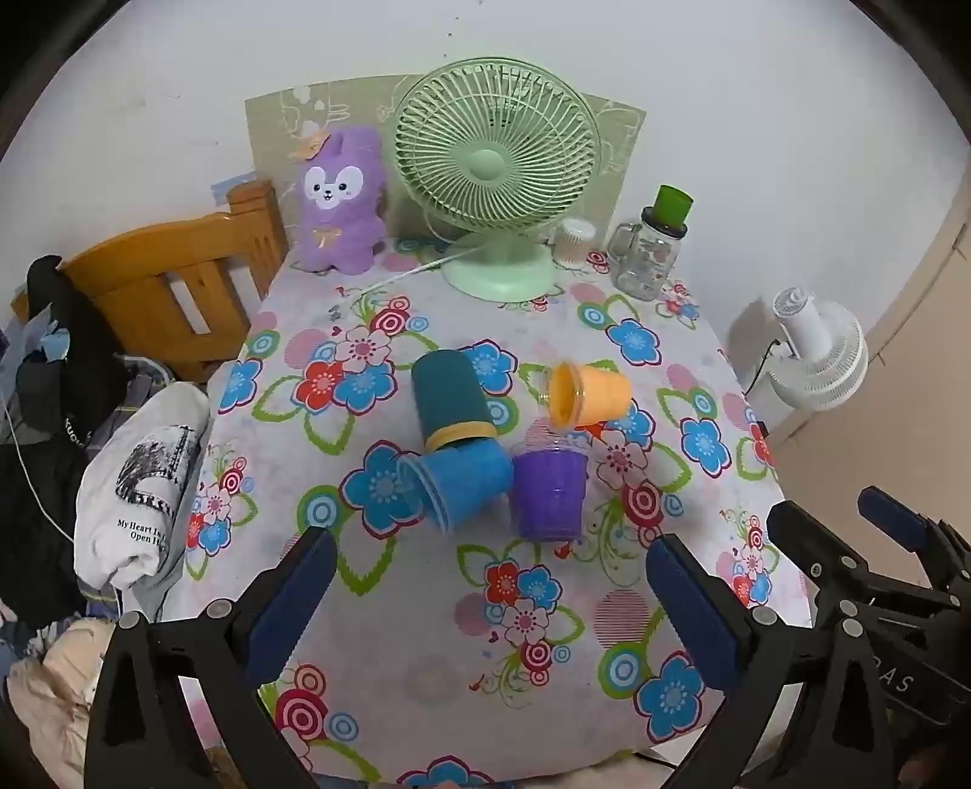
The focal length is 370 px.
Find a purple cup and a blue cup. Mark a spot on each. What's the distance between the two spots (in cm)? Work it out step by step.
Purple cup: at (547, 494), depth ≈ 29.4 cm
Blue cup: at (453, 480), depth ≈ 28.3 cm
Gap across the image ≈ 7.5 cm
Depth gap = 29.4 − 28.3 = 1.1 cm
Straight-line distance = √(gap across the image² + depth gap²) = √(7.5² + 1.1²) = 7.6 cm
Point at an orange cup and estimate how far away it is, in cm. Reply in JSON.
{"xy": [581, 392], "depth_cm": 34.1}
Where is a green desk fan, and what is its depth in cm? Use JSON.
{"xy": [497, 143], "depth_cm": 27.0}
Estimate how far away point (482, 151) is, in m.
0.278
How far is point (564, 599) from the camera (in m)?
0.301
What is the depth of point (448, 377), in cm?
34.9
